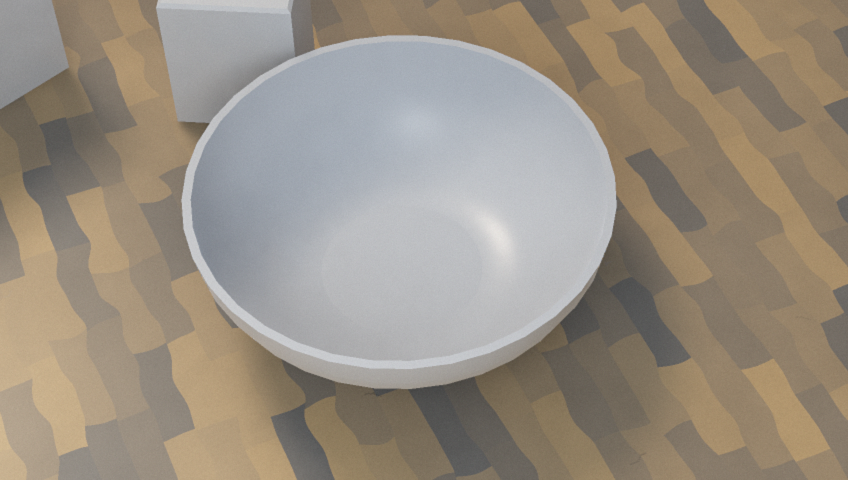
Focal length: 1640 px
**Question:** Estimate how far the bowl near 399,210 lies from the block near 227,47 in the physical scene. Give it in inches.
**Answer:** 3.4 inches

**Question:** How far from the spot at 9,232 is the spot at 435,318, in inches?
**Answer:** 6.3 inches

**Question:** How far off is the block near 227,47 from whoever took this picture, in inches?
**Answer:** 23.5 inches

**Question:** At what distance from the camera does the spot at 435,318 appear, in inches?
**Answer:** 22.4 inches

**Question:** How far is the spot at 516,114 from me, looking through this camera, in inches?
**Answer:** 23.3 inches

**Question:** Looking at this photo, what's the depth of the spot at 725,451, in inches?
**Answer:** 21.2 inches

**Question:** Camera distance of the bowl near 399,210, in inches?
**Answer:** 23.5 inches

